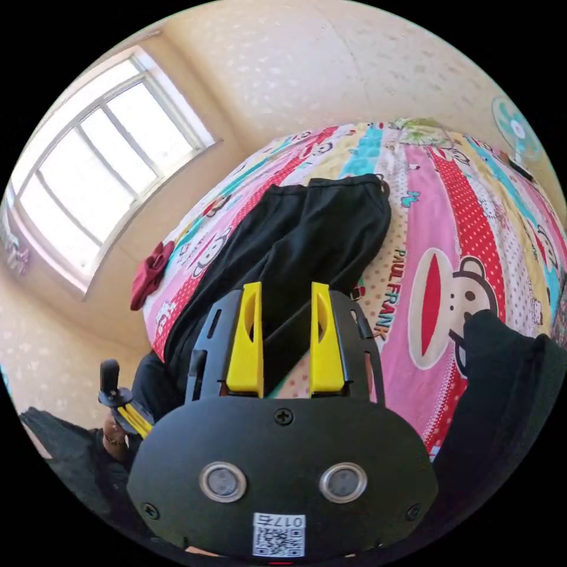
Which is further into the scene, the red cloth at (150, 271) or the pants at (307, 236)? the red cloth
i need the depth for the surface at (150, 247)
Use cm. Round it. 108 cm
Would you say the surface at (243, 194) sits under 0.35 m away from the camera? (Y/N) N
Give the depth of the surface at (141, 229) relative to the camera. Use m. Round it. 0.99 m
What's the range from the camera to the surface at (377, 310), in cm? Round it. 22 cm
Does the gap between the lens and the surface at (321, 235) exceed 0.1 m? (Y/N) Y
